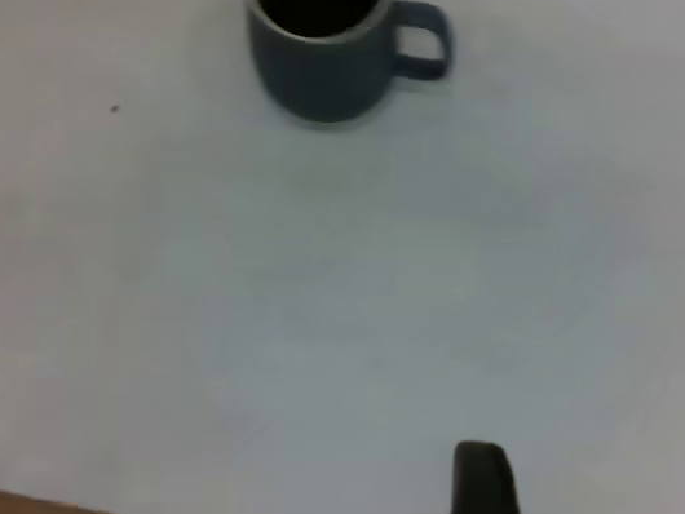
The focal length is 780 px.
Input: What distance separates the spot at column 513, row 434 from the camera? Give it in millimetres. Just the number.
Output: 449
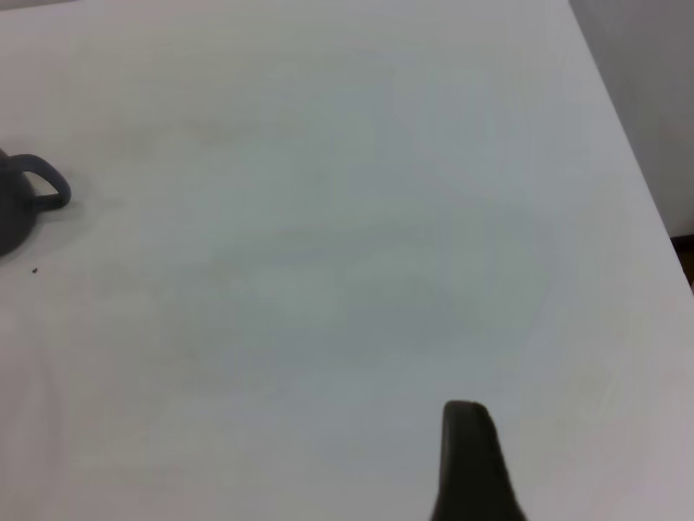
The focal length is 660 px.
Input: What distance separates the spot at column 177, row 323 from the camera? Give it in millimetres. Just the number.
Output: 515
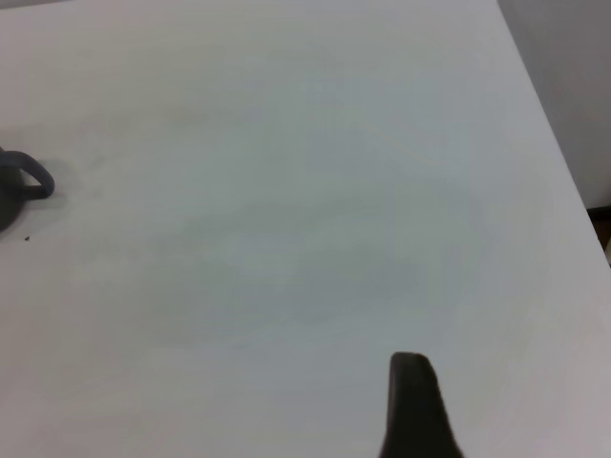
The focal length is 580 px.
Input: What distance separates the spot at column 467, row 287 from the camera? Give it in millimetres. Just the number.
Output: 512
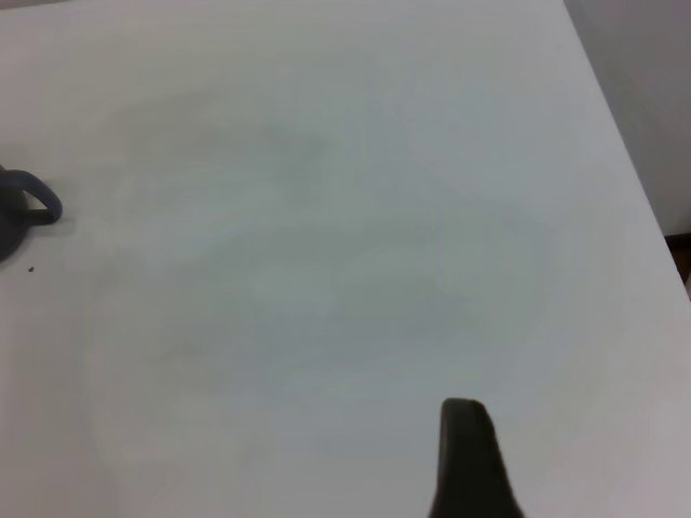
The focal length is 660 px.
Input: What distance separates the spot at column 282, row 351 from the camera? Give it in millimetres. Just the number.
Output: 502
